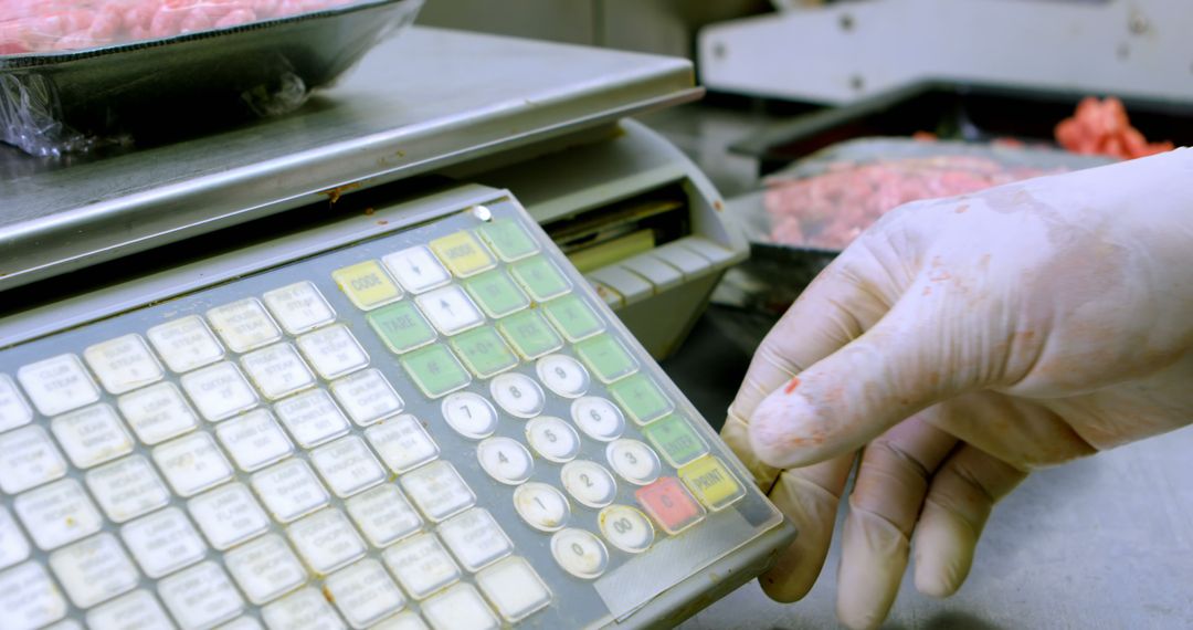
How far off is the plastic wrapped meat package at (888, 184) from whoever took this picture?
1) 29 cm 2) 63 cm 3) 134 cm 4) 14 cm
2
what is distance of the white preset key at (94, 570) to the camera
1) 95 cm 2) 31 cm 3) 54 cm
2
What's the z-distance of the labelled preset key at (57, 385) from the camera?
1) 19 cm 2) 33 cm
2
